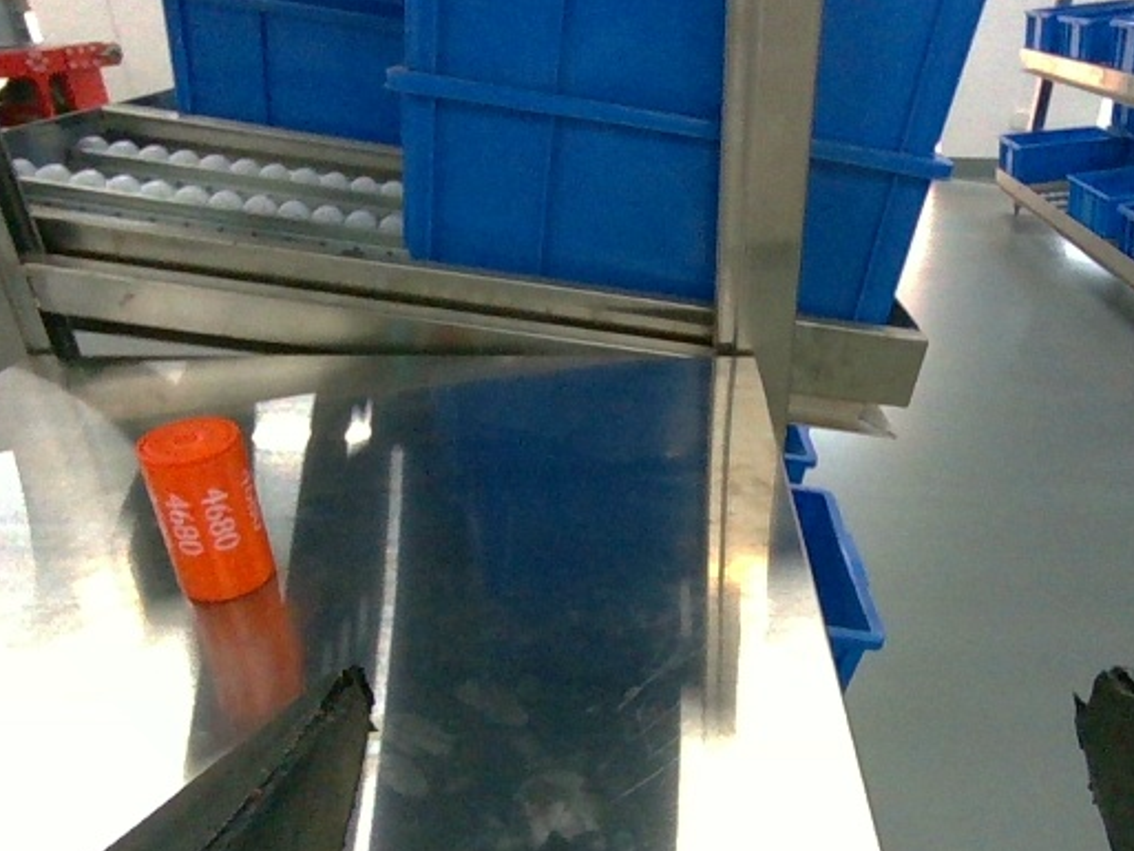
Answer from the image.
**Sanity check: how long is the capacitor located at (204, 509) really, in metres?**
0.094 meters

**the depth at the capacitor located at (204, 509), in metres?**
0.420 meters

